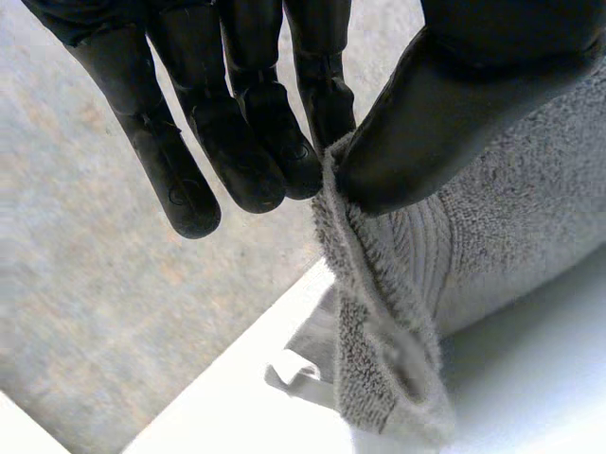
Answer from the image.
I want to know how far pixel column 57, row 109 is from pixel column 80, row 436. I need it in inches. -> 18.4 inches
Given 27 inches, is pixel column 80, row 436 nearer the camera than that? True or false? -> true
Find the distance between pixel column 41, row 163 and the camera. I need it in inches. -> 20.5 inches
